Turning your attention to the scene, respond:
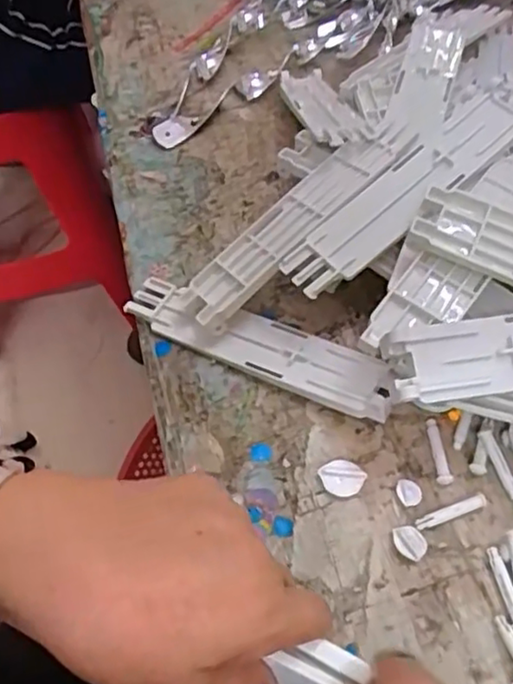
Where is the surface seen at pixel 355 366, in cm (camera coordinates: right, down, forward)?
(5.8, 1.4, 37.9)

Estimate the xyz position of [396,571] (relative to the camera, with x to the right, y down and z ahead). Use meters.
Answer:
(0.071, 0.116, 0.328)

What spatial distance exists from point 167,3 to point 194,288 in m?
0.48

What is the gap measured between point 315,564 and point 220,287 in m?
0.18

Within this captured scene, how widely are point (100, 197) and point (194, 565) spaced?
101.0 centimetres

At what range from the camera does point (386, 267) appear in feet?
1.28

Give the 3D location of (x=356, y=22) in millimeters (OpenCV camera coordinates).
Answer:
(95, -301, 614)

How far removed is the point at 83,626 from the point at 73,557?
2.3 cm

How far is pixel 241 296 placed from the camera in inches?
15.62

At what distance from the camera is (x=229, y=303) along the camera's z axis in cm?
39.3

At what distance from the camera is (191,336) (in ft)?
1.36

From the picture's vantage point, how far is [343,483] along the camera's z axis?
34.9 cm

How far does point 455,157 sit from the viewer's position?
40.2 cm

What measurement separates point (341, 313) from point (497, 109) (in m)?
0.16

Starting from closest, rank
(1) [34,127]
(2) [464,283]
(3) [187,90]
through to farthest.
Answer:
(2) [464,283] < (3) [187,90] < (1) [34,127]

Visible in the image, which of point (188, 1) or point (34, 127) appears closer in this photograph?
point (188, 1)

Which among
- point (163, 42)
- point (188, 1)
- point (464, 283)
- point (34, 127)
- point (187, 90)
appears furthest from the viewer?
point (34, 127)

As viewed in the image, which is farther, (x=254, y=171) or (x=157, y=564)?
(x=254, y=171)

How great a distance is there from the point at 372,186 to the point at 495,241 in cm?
8.5

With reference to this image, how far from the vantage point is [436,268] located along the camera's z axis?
36.5 cm

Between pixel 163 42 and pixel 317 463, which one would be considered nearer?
pixel 317 463

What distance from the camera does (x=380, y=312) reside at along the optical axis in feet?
1.16

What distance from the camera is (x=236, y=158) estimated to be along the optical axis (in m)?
0.53
